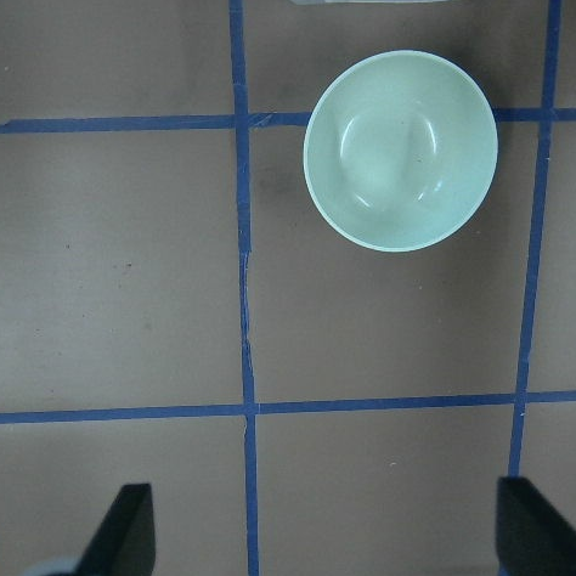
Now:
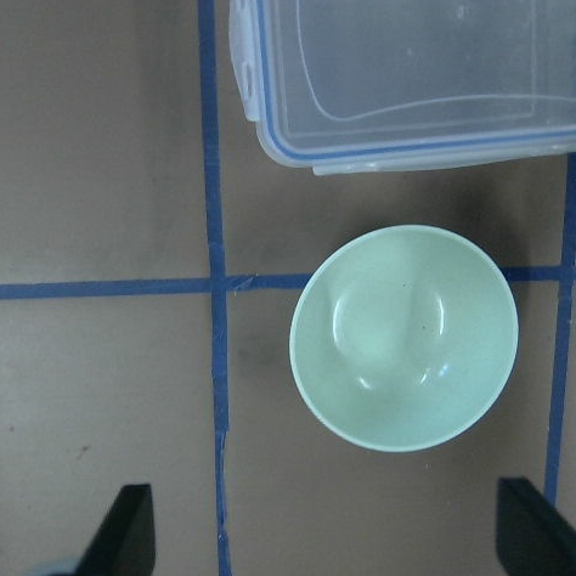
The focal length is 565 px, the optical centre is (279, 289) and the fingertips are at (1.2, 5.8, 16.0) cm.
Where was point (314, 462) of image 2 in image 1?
[323, 281]
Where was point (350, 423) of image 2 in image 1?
[357, 231]
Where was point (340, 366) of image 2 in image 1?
[348, 189]
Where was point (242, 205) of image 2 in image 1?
[262, 49]
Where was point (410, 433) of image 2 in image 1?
[405, 239]
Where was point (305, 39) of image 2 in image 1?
out of view
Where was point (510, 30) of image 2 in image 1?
out of view
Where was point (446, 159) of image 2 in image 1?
out of view
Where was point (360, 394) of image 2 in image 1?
[364, 213]
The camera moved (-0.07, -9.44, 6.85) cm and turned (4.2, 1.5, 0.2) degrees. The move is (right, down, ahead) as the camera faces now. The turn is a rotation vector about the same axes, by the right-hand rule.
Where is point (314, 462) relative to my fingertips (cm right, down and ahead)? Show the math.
In image 1: (323, 281)
Lens distortion: small
Corrected for the turn = (323, 281) rotated by (-4.2, -1.5, -0.2) degrees = (308, 322)
Shift in y = 322 - 462 = -140 px
Pixels from centre = 322 - 289 = 33 px
Depth = (focal length * move down - pixels from centre * move ahead) / shift = (565 * (-9.44) - 33 * 6.85) / (-140) = (-5333.6 - 226.05) / (-140) = -5559.65 / (-140) = 39.7 cm
Right of the camera = (x - centre x) * depth / focal length = (314 - 279) * 39.7 / 565 = 2.5 cm
Down from the camera = (y - centre y) * depth / focal length = (462 - 289) * 39.7 / 565 = 12.2 cm
Offset = (right, down, depth) - fingertips = (2.5, 12.2, 39.7) - (1.2, 5.8, 16.0) = (1.3, 6.4, 23.7) cm
Is that point where the fingertips would close? no
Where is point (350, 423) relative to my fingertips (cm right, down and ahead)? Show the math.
In image 1: (357, 231)
Lens distortion: small
Corrected for the turn = (357, 231) rotated by (-4.2, -1.5, -0.2) degrees = (342, 272)
Shift in y = 272 - 423 = -151 px
Pixels from centre = 272 - 289 = -17 px
Depth = (focal length * move down - pixels from centre * move ahead) / shift = (565 * (-9.44) - (-17) * 6.85) / (-151) = (-5333.6 - (-116.45)) / (-151) = -5217.15 / (-151) = 34.6 cm
Right of the camera = (x - centre x) * depth / focal length = (350 - 279) * 34.6 / 565 = 4.3 cm
Down from the camera = (y - centre y) * depth / focal length = (423 - 289) * 34.6 / 565 = 8.2 cm
Offset = (right, down, depth) - fingertips = (4.3, 8.2, 34.6) - (1.2, 5.8, 16.0) = (3.1, 2.4, 18.6) cm
Is that point where the fingertips would close? no
